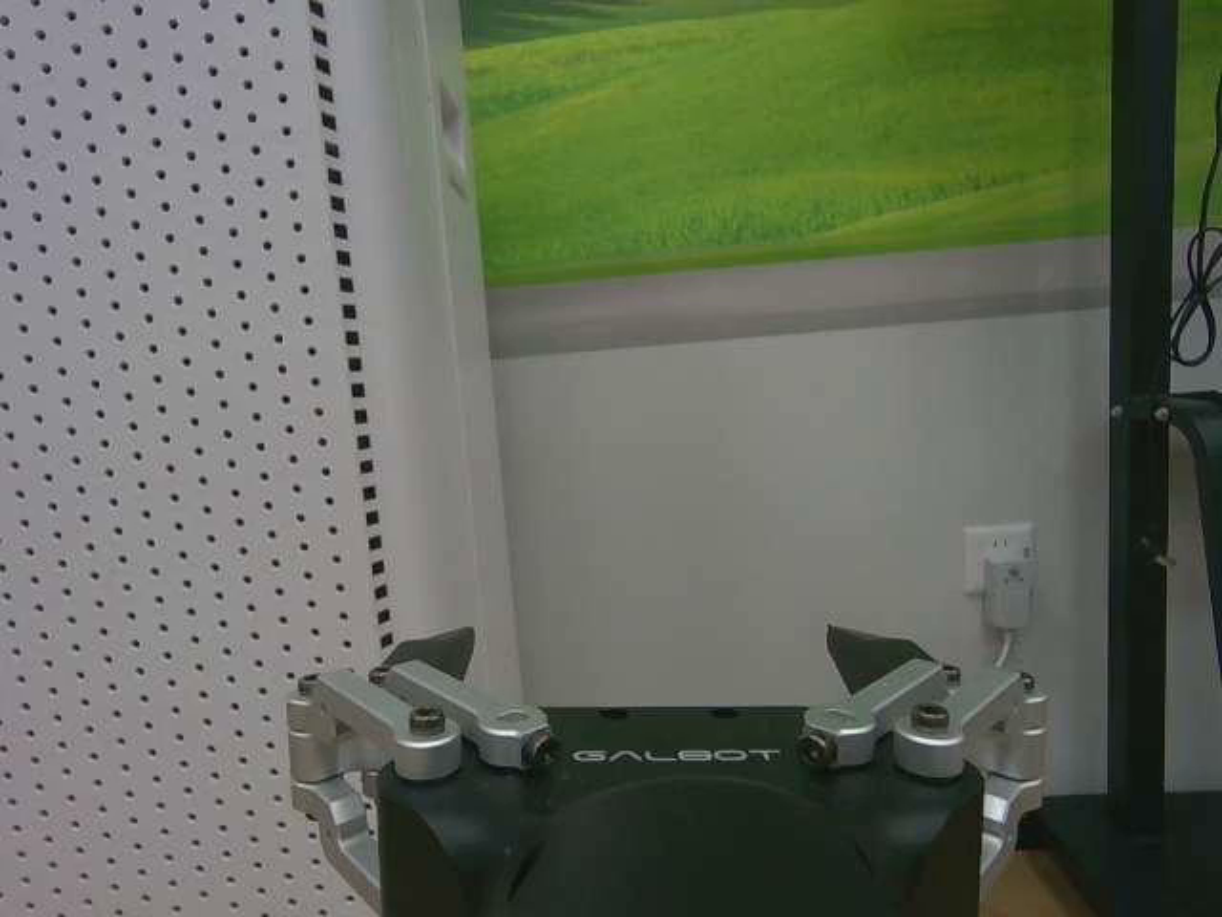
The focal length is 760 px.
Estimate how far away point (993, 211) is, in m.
0.890
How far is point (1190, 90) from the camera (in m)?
0.864
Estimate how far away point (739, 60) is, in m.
0.880
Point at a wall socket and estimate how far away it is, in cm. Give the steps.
Pixel: (986, 543)
Edges: (965, 560), (1035, 555)
Size in the image = sqrt((1035 - 965)**2 + (560 - 555)**2) = 70 px
Actual size ~ 8.5 cm
Distance = focal length * actual size / size in the image = 760 * 8.5 / 70 = 92.3 cm
